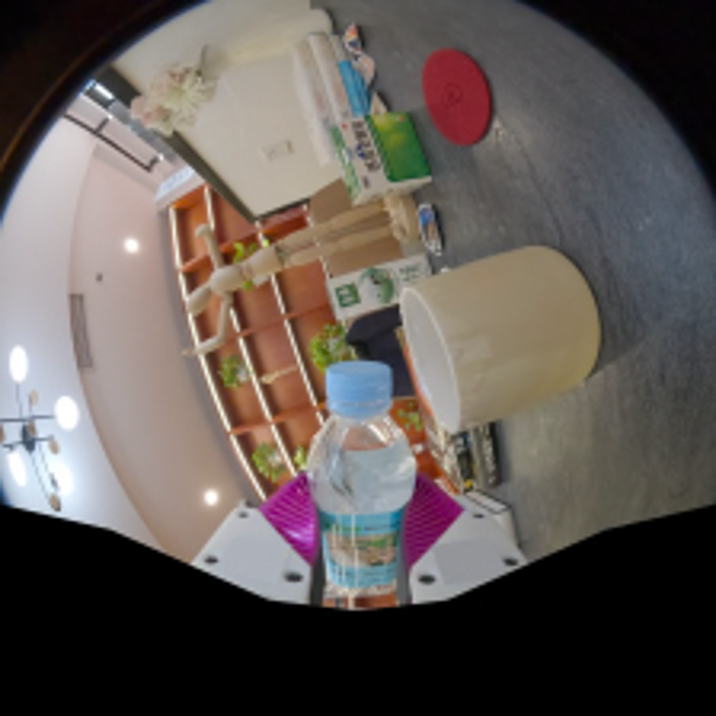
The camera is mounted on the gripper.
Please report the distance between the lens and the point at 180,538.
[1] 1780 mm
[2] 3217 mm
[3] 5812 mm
1
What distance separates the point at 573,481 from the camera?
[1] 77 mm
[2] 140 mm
2
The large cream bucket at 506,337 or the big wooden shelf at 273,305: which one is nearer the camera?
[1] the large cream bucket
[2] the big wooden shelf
1
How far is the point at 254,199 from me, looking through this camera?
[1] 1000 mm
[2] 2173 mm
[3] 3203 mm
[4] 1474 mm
1
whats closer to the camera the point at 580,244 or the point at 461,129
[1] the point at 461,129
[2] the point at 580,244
2
